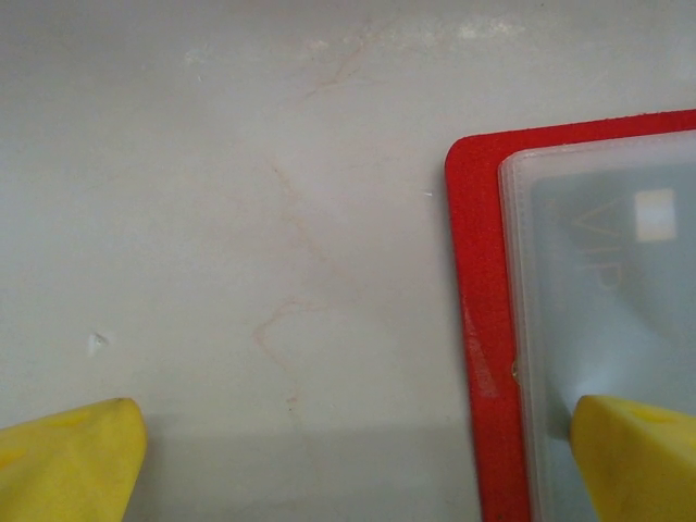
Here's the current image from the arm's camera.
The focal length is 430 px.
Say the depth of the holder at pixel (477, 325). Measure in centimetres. 9.7
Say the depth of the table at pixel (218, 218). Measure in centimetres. 10.4
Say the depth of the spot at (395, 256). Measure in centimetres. 10.2
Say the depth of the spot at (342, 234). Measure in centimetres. 10.3
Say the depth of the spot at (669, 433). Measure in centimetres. 7.1
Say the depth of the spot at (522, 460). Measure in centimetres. 9.8
